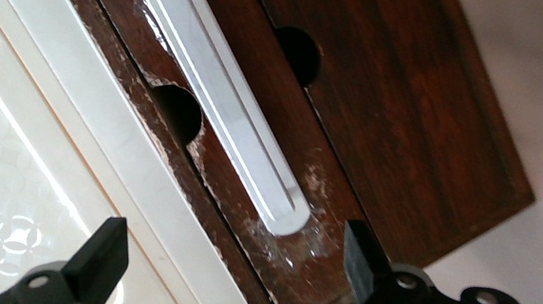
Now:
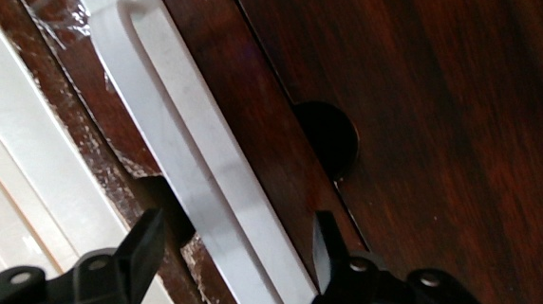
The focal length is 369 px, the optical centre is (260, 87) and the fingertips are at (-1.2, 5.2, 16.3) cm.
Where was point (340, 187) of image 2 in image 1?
[309, 92]
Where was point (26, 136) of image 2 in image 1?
[63, 52]
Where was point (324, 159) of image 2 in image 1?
[297, 71]
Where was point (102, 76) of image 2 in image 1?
[130, 3]
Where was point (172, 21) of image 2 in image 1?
out of view
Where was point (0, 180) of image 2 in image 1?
[39, 88]
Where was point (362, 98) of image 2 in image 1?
[324, 24]
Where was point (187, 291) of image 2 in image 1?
[192, 177]
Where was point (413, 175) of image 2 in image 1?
[360, 82]
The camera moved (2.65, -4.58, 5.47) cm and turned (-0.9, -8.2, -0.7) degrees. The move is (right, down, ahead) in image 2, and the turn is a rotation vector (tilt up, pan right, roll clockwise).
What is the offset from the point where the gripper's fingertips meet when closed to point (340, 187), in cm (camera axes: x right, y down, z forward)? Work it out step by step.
Same point in image 1: (309, 92)
Lens distortion: small
Without the rotation = (309, 92) rotated by (0.9, 8.2, 0.7) degrees = (364, 87)
Disparity in y = 87 − 187 = -100 px
Pixels from centre = 87 − 87 = 0 px
Depth = (focal length × move down − pixels from centre × move ahead) / disparity = (369 × (-4.58) − 0 × 5.47) / (-100) = (-1690.02 − 0) / (-100) = -1690.02 / (-100) = 16.9 cm
Right of the camera = (x − centre x) × depth / focal length = (340 − 260) × 16.9 / 369 = 3.7 cm
Down from the camera = (y − centre y) × depth / focal length = (187 − 87) × 16.9 / 369 = 4.6 cm
Offset = (right, down, depth) − fingertips = (3.7, 4.6, 16.9) − (-1.2, 5.2, 16.3) = (4.9, -0.6, 0.6) cm
Between the fingers? maybe
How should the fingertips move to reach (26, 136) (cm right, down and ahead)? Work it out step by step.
Same point in image 1: (63, 52)
Lens distortion: small
Without the rotation = (63, 52) rotated by (0.9, 8.2, 0.7) degrees = (127, 47)
Disparity in x = 127 − 26 = 101 px
Pixels from centre = 127 − 260 = -133 px
Depth = (focal length × move right − pixels from centre × move ahead) / disparity = (369 × 2.65 − (-133) × 5.47) / 101 = (977.85 − (-727.51)) / 101 = 1705.36 / 101 = 16.9 cm
Right of the camera = (x − centre x) × depth / focal length = (26 − 260) × 16.9 / 369 = -10.7 cm
Down from the camera = (y − centre y) × depth / focal length = (136 − 87) × 16.9 / 369 = 2.2 cm
Offset = (right, down, depth) − fingertips = (-10.7, 2.2, 16.9) − (-1.2, 5.2, 16.3) = (-9.5, -3.0, 0.6) cm
Between the fingers? no
